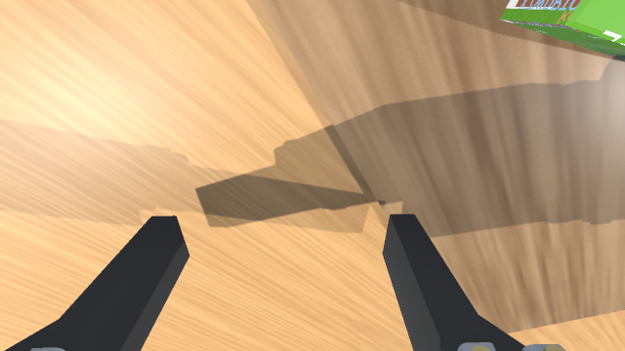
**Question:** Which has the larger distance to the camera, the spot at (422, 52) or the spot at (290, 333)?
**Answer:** spot at (290, 333)

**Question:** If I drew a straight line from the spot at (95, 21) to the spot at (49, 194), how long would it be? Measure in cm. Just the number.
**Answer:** 8.0

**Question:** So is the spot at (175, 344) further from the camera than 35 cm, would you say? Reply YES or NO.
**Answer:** NO

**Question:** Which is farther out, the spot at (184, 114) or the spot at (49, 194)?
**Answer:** spot at (49, 194)

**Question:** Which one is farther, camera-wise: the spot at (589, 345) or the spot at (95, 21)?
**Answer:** spot at (589, 345)

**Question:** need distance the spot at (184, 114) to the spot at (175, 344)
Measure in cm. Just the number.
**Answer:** 17.6

